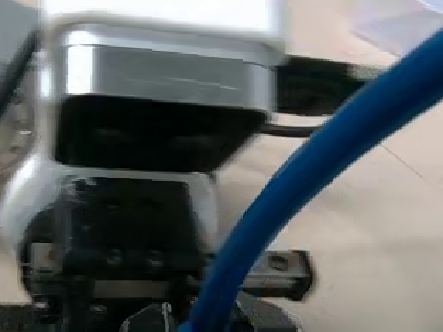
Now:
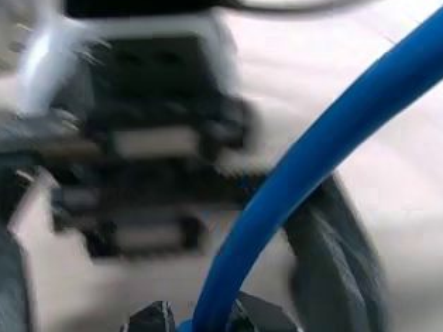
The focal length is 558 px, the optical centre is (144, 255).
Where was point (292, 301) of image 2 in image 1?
out of view
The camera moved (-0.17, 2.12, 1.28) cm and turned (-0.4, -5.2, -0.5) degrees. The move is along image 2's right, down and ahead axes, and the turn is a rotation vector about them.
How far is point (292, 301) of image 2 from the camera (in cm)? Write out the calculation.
Same point in image 1: out of view, so can't triangulate
Depth: about 15.0 cm
